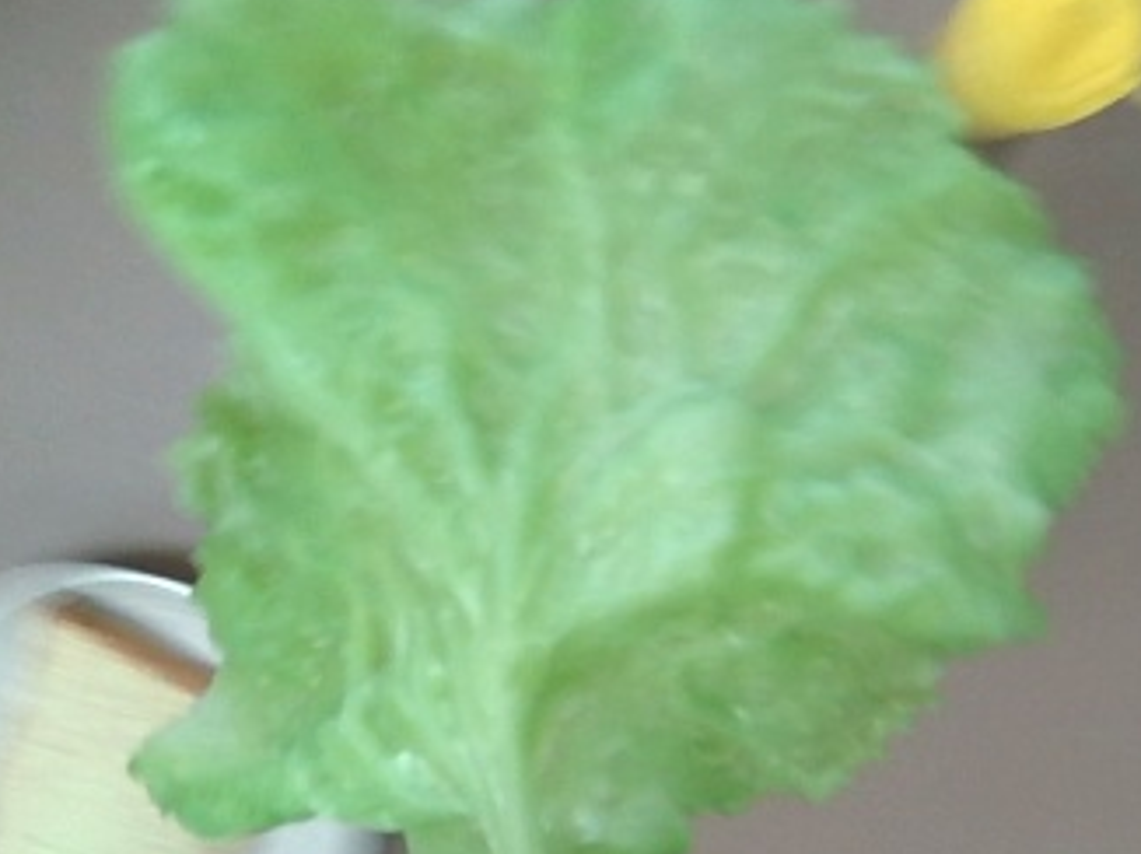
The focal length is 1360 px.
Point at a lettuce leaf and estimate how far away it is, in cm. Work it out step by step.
Position in the image: (659, 407)
Opposite edges: (161, 28), (856, 768)
Apparent size = √((856 - 161)² + (768 - 28)²) = 1015 px
Physical size ≈ 11.0 cm
Distance = focal length × physical size / apparent size = 1360 × 11.0 / 1015 = 14.7 cm
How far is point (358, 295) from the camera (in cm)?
13.8
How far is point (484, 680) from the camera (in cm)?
14.1
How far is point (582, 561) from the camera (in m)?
0.14
